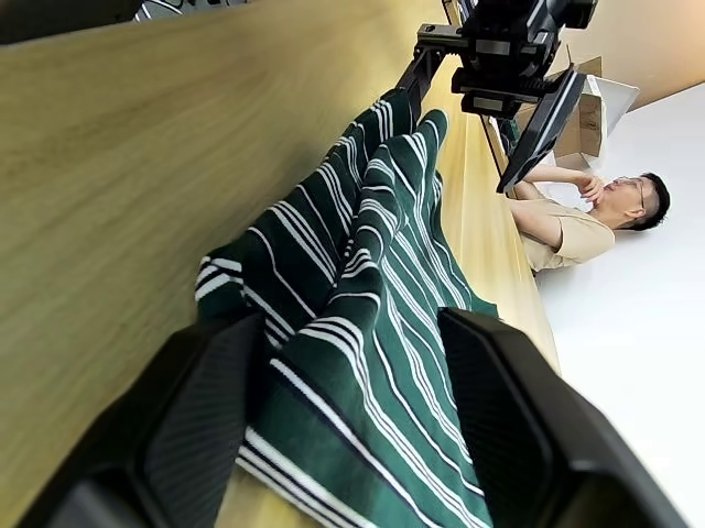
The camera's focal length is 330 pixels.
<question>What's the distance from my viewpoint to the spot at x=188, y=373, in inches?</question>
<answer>2.5 in from the camera.</answer>
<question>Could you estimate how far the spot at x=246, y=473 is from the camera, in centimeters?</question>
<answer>It's 8.9 cm away.</answer>
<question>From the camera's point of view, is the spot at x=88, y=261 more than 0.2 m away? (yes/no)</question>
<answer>No</answer>
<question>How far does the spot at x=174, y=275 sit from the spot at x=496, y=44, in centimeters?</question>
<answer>It comes to 22.6 cm.</answer>
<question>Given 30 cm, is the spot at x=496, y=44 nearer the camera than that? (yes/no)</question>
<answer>Yes</answer>
